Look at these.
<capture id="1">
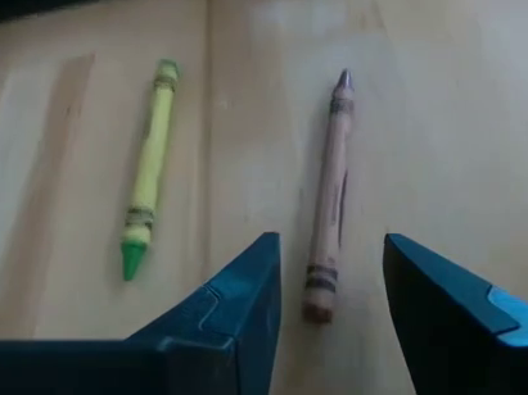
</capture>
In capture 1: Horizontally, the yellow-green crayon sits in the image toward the left.
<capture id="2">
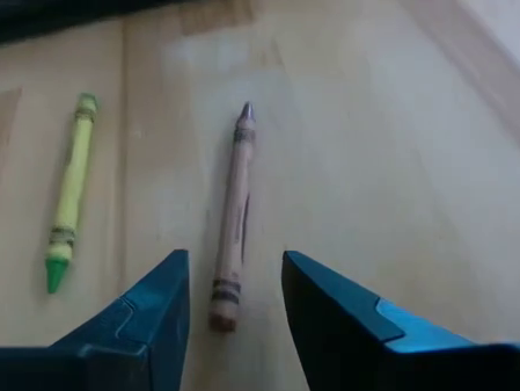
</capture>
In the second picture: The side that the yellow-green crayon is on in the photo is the left.
